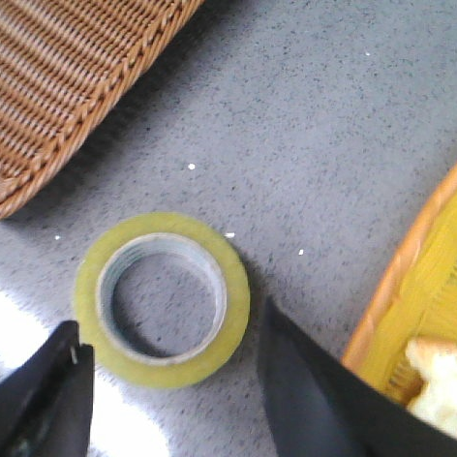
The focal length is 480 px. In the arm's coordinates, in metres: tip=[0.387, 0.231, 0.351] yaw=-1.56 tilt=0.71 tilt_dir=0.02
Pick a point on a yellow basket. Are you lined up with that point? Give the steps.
Yellow basket: at (425, 295)
Where the gripper would land if it went straight down: (179, 377)
Offset right in the image ≈ 0.162 m
Offset up in the image ≈ 0.048 m
Image right, in the arm's axes = (cos(yaw), sin(yaw)) = (cos(-1.56), sin(-1.56)) = (0.011, -1.000)
Image up, in the arm's axes = (-sin(yaw), cos(yaw)) = (1.000, 0.011)
Move = offset right · image right + offset up · image up = 0.162 · (0.011, -1.000) + 0.048 · (1.000, 0.011) = (0.050, -0.161) m
New position = tip + move = (0.387, 0.231) + (0.050, -0.161) = (0.437, 0.070) m
Length of the move = √(0.050² + (-0.161)²) = 0.169 m
Lined up (within 0.02 m)? 0.169 ≥ 0.02, so no
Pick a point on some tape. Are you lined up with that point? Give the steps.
Tape: at (152, 232)
Where the gripper would land if it went straight down: (179, 377)
Offset right in the image ≈ -0.014 m
Offset up in the image ≈ 0.088 m
Image right, in the arm's axes = (cos(yaw), sin(yaw)) = (cos(-1.56), sin(-1.56)) = (0.011, -1.000)
Image up, in the arm's axes = (-sin(yaw), cos(yaw)) = (1.000, 0.011)
Move = offset right · image right + offset up · image up = -0.014 · (0.011, -1.000) + 0.088 · (1.000, 0.011) = (0.088, 0.015) m
New position = tip + move = (0.387, 0.231) + (0.088, 0.015) = (0.475, 0.246) m
Length of the move = √(0.088² + 0.015²) = 0.089 m
Lined up (within 0.02 m)? 0.089 ≥ 0.02, so no
